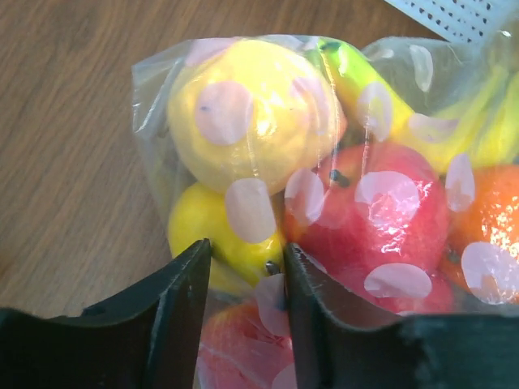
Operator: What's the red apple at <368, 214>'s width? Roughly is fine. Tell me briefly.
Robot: 75 mm, roughly.
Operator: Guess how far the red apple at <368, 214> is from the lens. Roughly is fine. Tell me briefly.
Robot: 135 mm from the camera.
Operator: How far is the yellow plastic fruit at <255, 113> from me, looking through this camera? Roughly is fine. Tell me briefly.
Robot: About 131 mm.
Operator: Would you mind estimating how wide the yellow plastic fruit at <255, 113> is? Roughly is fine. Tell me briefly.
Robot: Just about 81 mm.
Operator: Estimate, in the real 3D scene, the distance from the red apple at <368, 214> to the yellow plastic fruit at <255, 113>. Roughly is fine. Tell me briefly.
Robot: Approximately 64 mm.
